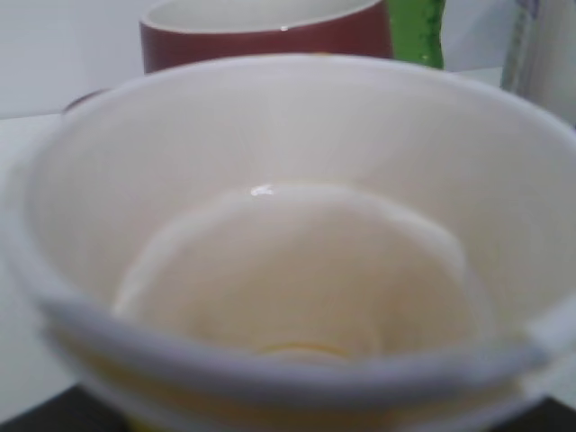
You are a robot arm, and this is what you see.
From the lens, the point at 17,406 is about 123 mm away.
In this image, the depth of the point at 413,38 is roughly 213 mm.
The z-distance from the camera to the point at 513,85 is 160 mm.
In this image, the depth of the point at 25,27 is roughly 284 mm.
